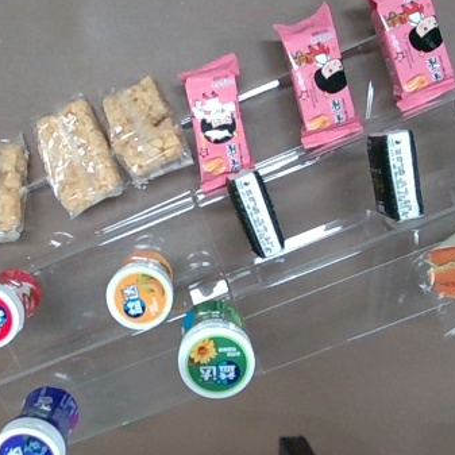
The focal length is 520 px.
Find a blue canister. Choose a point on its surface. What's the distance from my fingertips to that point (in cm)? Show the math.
Where the fingertips would meet: at (132, 443), depth ~ 15.5 cm
Blue canister: at (29, 451), depth ~ 39.0 cm
Forward = object depth - fingertip depth = 39.0 - 15.5 = 23.5 cm
Right of the fingertips ~ -9.3 cm
Down from the fingertips ~ 8.8 cm
Straight-line distance = sqrt(forward**2 + right**2 + down**2) = sqrt(23.5**2 + (-9.3)**2 + 8.8**2) = 26.8 cm
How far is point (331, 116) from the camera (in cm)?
50.2
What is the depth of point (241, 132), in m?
0.506
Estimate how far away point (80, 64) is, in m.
0.558
